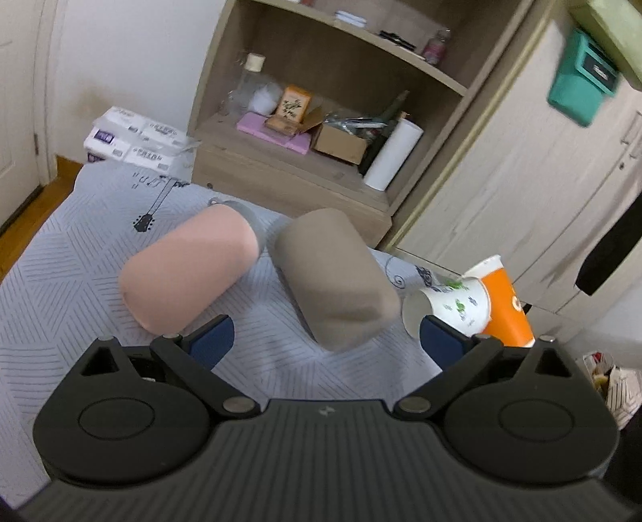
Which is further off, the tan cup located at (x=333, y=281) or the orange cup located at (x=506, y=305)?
My answer is the orange cup.
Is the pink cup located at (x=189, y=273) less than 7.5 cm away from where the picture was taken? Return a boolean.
false
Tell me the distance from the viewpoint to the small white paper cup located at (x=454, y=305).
The camera is 27.6 cm from the small white paper cup located at (x=454, y=305).
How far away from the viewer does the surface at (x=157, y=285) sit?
Depth: 16.3 cm.
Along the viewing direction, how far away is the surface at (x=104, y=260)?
Depth: 20.2 cm.
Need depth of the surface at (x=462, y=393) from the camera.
6.3 cm, roughly.
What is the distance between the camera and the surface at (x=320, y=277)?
It's roughly 22.5 cm from the lens.
